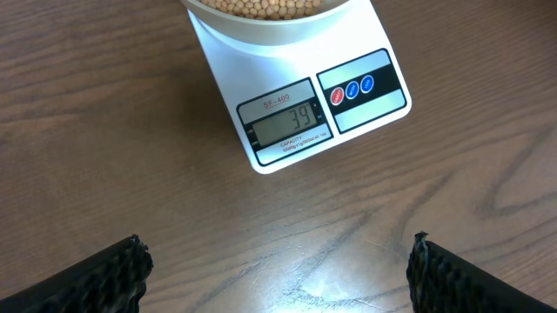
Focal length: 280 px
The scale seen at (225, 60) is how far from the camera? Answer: ~23.3 centimeters
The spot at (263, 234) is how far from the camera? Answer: ~24.2 centimeters
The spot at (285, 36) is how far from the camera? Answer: ~17.4 centimeters
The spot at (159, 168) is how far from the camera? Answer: ~24.3 centimeters
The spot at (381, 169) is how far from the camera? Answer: ~25.3 centimeters
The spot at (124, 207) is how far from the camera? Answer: ~23.8 centimeters
